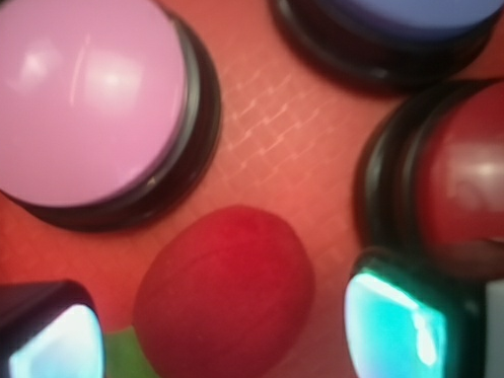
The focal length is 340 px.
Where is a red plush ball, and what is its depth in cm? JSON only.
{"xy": [222, 300], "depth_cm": 7.8}
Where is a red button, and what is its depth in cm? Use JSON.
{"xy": [493, 172], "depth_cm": 8.7}
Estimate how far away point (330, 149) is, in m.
0.121
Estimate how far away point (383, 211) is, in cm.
10.3
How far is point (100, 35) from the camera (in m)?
0.094
